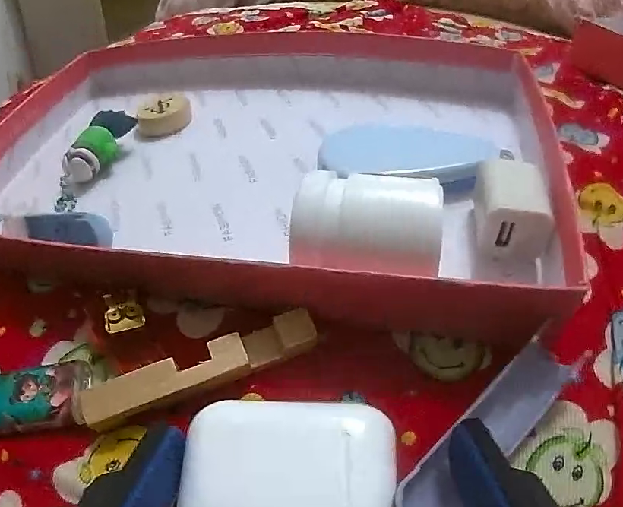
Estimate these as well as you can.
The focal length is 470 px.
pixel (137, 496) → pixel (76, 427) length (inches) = 2.6
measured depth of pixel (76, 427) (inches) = 5.1
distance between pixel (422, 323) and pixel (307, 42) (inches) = 7.4
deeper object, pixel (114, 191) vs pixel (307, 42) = pixel (307, 42)
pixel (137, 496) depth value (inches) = 3.1
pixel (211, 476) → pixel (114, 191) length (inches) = 6.1
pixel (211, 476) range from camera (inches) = 3.9
